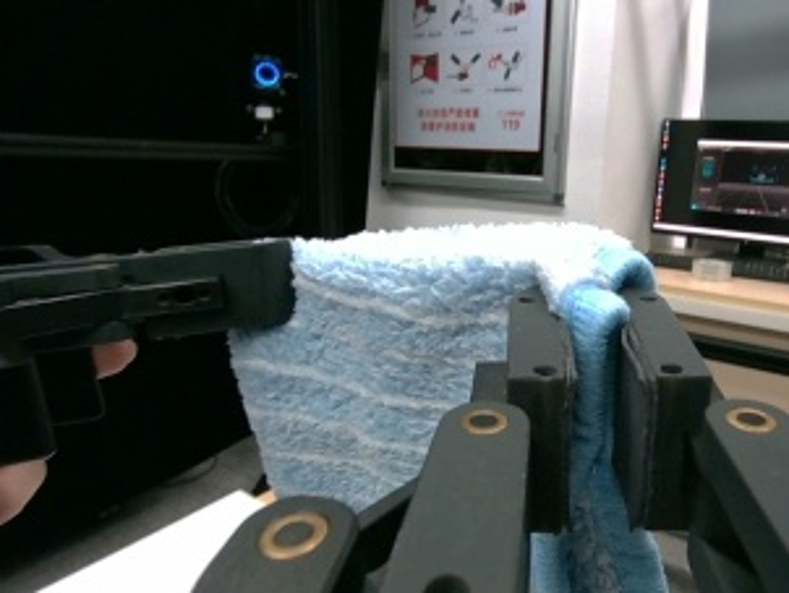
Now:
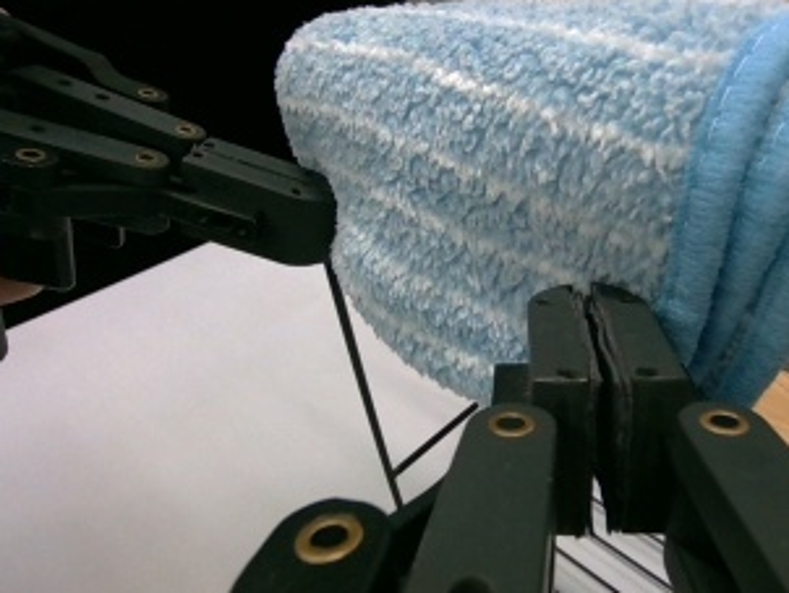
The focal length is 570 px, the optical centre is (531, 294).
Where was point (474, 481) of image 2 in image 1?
on the gripper
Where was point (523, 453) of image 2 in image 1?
on the gripper
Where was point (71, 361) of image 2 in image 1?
out of view
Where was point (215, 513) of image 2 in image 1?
out of view
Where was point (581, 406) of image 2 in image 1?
on the gripper
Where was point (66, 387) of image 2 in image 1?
out of view
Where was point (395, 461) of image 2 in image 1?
out of view
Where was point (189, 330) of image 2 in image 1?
out of view
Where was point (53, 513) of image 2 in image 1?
out of view
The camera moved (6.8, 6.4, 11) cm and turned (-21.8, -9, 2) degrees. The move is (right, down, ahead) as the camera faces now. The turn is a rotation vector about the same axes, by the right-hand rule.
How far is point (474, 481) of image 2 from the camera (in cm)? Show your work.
In image 1: it moves with the camera, so can't triangulate
Depth ≈ 5.9 cm
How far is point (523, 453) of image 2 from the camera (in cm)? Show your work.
In image 1: it moves with the camera, so can't triangulate
Depth ≈ 6.3 cm
